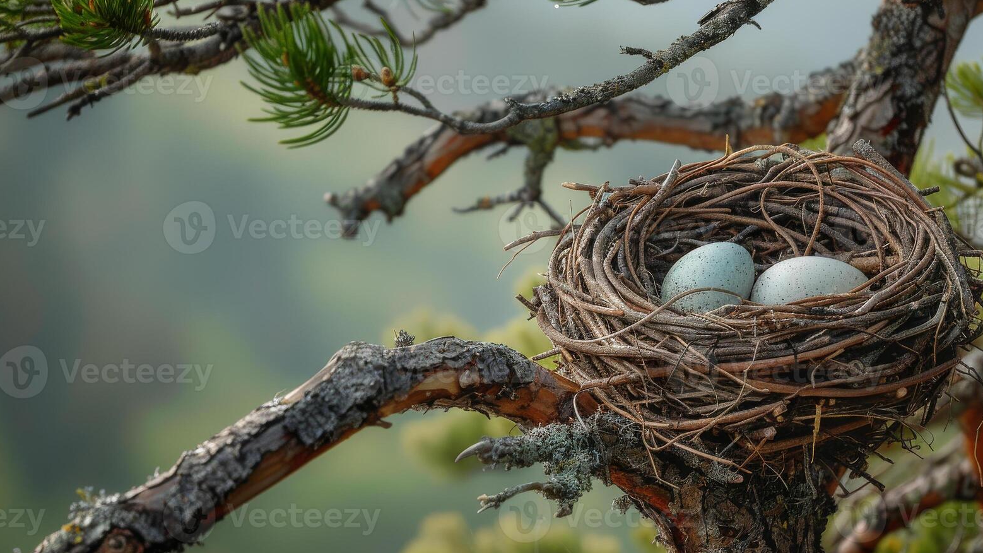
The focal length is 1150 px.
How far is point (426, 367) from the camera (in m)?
0.255
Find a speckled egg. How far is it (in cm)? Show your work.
Location: (806, 279)
Endpoints: (754, 287), (863, 273)
Size in the image = √((863 - 754)² + (287 - 273)²) = 110 px
Real size ≈ 3.0 cm
Depth = focal length × real size / size in the image = 1150 × 3.0 / 110 = 31.4 cm
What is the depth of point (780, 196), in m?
0.351
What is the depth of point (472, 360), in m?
0.263
